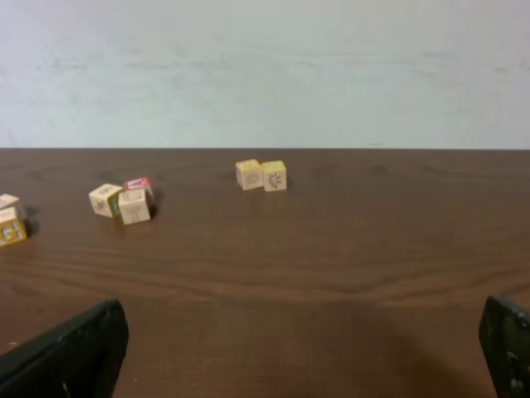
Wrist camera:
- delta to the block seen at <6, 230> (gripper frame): Left by 32.4 centimeters, then down by 12.5 centimeters, then forward by 26.8 centimeters.
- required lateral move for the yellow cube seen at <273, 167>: Left.
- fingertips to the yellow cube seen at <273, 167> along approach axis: 39.2 centimeters.
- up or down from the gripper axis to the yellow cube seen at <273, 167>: Down.
